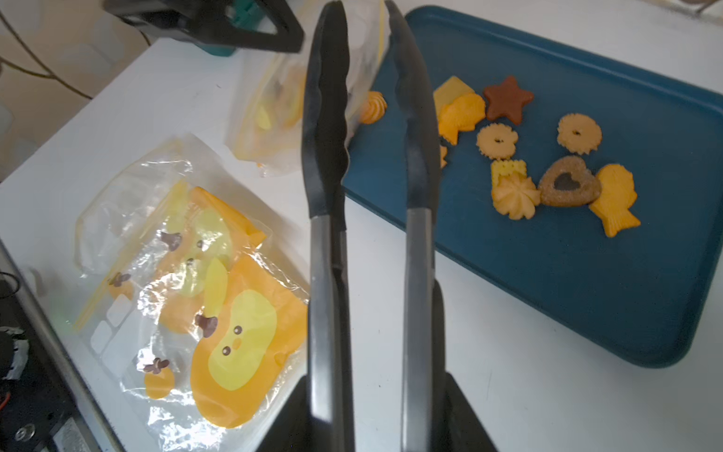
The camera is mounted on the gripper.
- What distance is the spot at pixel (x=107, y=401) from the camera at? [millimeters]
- The camera is 324 mm from the spot at pixel (x=107, y=401).
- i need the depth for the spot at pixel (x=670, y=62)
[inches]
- The depth is 13.1 in.
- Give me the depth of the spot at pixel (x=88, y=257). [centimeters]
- Depth: 34.4 cm.
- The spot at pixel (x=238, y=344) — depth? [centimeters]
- 30.0 cm.
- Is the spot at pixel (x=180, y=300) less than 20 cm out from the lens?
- No
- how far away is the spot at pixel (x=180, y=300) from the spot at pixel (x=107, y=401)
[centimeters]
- Best guess: 11.9 cm.
